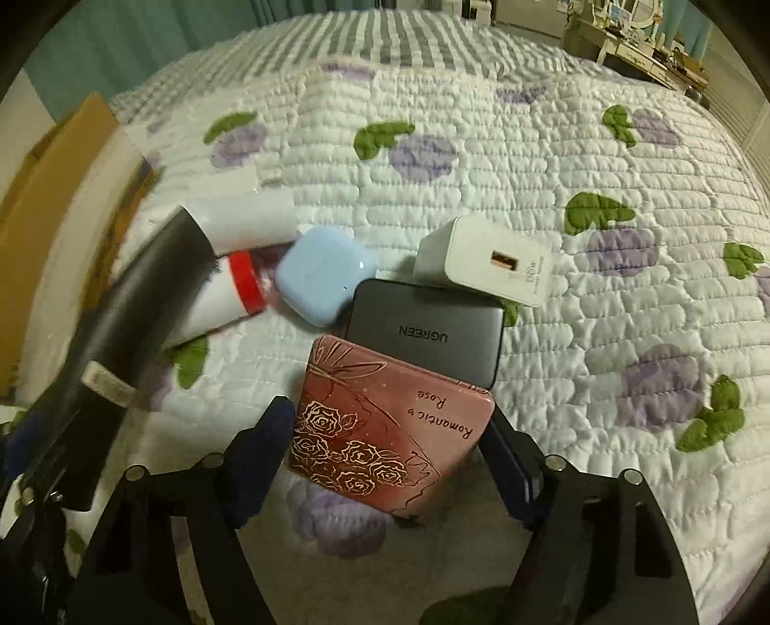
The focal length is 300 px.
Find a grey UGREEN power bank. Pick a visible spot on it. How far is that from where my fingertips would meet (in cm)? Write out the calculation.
Where the fingertips would meet: pixel (386, 405), depth ≈ 12.9 cm
Grey UGREEN power bank: pixel (429, 332), depth ≈ 11.9 cm
Forward = object depth − fingertip depth = 11.9 − 12.9 = -1.0 cm
Right of the fingertips ≈ 1.7 cm
Down from the fingertips ≈ -3.3 cm
Total distance = √(forward² + right² + down²) = √((-1.0)² + 1.7² + (-3.3)²) = 3.8 cm
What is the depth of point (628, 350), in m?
0.102
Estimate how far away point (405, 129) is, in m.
0.173
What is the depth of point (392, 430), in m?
0.100
